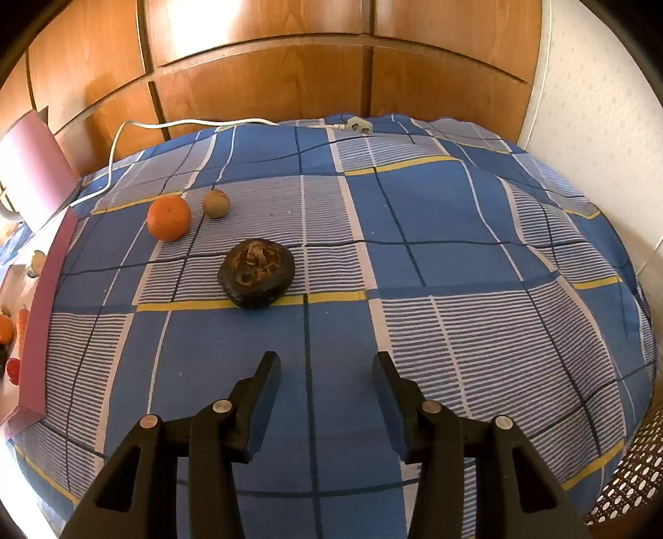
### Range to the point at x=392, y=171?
24 cm

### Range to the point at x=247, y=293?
14 cm

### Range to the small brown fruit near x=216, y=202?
19 cm

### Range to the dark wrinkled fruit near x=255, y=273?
14 cm

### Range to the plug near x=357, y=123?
29 cm

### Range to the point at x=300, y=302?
15 cm

